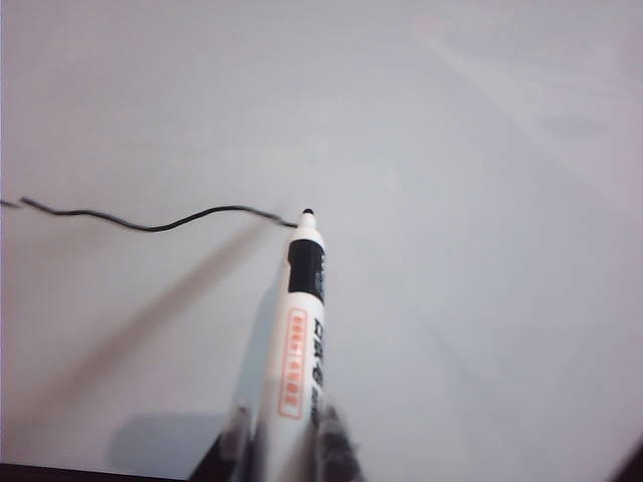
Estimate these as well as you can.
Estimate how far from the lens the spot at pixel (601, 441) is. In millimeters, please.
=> 287
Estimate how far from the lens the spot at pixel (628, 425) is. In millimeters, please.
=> 289
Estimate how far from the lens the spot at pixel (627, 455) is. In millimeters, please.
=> 286
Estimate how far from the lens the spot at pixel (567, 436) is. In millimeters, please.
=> 286
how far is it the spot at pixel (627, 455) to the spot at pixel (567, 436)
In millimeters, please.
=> 41
